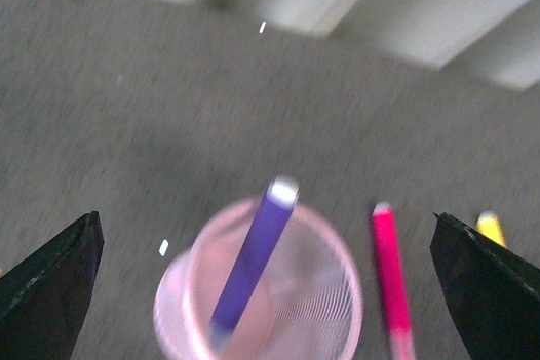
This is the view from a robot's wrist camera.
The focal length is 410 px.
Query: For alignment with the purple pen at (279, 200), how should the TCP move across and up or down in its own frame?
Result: Right by 0.015 meters, then down by 0.042 meters.
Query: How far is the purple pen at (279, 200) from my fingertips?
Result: 0.080 meters.
